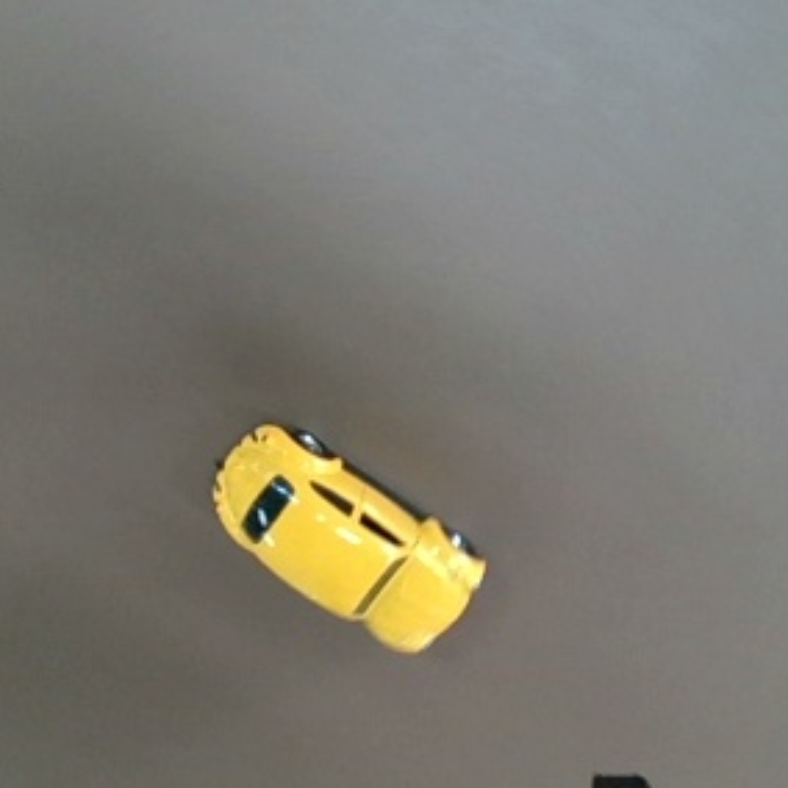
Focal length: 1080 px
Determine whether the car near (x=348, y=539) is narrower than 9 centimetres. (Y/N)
Y
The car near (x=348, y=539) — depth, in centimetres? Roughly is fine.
The camera is 38 centimetres from the car near (x=348, y=539).
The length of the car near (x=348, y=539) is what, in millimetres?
Probably 105 millimetres.
